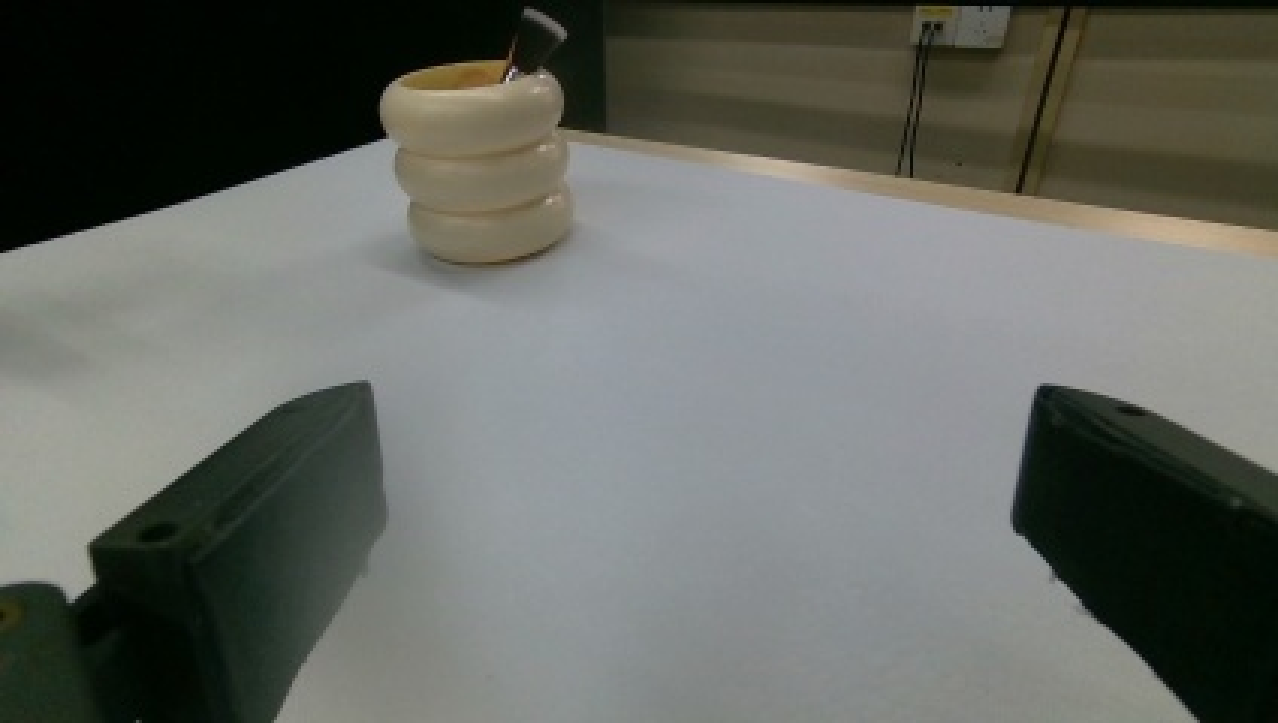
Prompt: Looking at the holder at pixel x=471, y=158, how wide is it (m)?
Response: Approximately 0.099 m.

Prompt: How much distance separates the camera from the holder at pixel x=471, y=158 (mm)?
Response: 350 mm.

